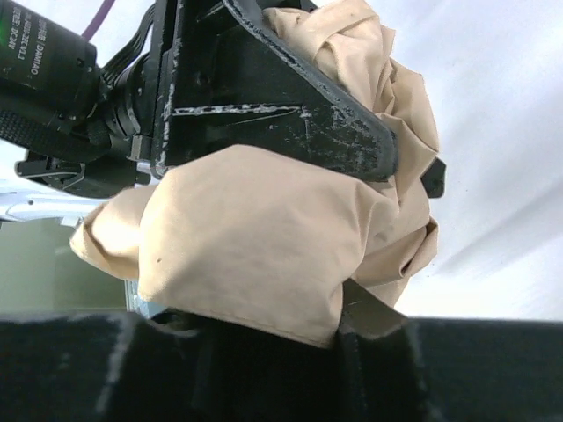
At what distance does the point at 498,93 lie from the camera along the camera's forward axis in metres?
0.306

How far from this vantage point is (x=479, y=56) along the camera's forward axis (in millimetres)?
324

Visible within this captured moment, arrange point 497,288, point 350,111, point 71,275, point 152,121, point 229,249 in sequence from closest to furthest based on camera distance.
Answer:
point 229,249
point 350,111
point 152,121
point 497,288
point 71,275

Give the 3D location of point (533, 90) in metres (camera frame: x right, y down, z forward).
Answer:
(0.208, -0.103, 0.286)

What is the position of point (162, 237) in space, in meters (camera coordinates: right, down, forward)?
(-0.027, 0.005, 0.076)

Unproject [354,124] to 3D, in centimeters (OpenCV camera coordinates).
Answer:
(1.9, -2.4, 9.4)

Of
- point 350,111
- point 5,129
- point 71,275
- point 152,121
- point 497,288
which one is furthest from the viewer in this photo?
point 71,275

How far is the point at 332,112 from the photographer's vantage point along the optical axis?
9.8 centimetres

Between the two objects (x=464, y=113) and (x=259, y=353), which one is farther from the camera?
(x=464, y=113)

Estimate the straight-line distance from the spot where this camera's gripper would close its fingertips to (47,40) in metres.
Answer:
0.154

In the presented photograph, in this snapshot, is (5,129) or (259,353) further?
(5,129)

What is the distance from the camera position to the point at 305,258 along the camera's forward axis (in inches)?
3.02

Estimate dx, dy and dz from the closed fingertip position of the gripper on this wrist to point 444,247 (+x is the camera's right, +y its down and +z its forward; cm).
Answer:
(14.9, 1.5, 16.9)

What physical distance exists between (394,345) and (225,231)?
0.149ft

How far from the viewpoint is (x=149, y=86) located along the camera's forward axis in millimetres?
140

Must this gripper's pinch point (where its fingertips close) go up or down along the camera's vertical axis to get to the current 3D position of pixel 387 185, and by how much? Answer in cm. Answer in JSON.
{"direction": "up", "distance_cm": 2.5}

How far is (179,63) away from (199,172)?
0.069 metres

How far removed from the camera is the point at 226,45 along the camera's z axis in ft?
0.428

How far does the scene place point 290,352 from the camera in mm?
80

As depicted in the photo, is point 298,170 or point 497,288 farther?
point 497,288

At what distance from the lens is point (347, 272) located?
0.079 meters

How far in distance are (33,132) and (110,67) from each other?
5.7 cm

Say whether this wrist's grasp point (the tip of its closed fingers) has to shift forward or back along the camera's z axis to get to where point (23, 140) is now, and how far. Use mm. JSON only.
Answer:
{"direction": "forward", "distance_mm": 43}

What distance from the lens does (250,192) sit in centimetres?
7.9

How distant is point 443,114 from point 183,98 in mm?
294

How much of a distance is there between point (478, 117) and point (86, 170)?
33.6 centimetres

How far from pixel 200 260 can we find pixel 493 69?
34.8cm
